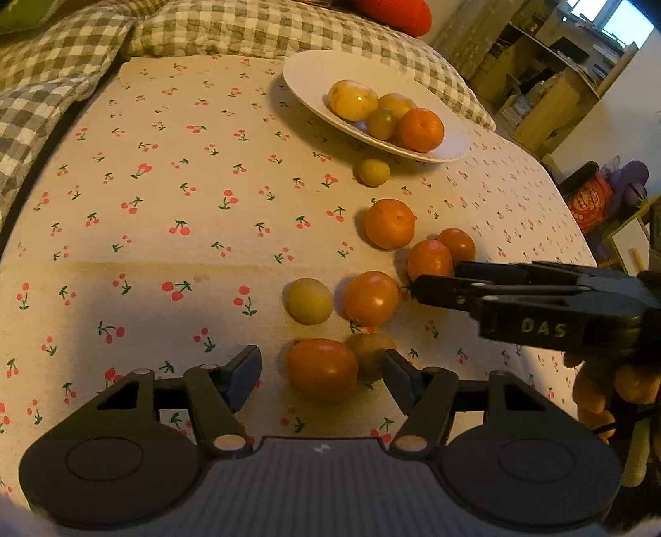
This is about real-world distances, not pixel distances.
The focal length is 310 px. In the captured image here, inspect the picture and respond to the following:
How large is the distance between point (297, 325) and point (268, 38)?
35.9cm

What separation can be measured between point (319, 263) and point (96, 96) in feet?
0.977

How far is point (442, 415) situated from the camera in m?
0.071

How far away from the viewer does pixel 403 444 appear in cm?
6.0

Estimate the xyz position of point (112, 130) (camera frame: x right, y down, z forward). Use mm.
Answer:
(-184, -135, 202)

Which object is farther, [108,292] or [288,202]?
[288,202]

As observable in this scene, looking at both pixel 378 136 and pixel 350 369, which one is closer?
pixel 350 369

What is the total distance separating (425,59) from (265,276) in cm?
45.2

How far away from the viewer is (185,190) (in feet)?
0.654

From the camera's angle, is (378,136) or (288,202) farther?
(378,136)

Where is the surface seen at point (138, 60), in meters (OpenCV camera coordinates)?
(-0.226, -0.276, 0.256)

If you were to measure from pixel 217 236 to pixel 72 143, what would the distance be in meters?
0.176

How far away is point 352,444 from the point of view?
60 millimetres

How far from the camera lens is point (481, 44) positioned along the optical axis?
4.967 feet

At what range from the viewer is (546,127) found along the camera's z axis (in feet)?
4.759

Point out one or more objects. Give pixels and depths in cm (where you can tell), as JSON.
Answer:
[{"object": "orange-red fruit", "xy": [321, 369], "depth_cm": 14.8}, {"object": "orange", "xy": [420, 129], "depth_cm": 23.6}, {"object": "mandarin", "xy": [428, 259], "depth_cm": 20.1}, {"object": "small yellow fruit", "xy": [373, 172], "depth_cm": 24.5}, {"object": "white plate", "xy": [306, 89]}, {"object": "brownish fruit", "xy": [372, 359], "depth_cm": 16.4}]

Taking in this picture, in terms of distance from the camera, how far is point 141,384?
79mm

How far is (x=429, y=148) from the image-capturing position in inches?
9.84
